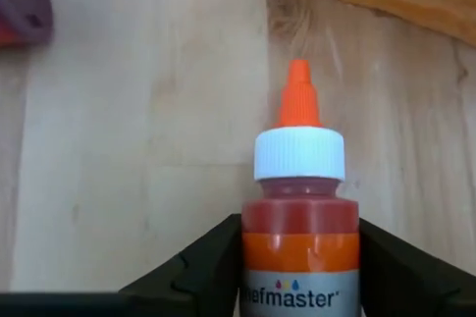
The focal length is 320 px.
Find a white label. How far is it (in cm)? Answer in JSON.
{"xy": [300, 309], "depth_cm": 7.6}
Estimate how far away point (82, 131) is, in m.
0.11
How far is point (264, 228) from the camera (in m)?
0.08
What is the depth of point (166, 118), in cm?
11.2
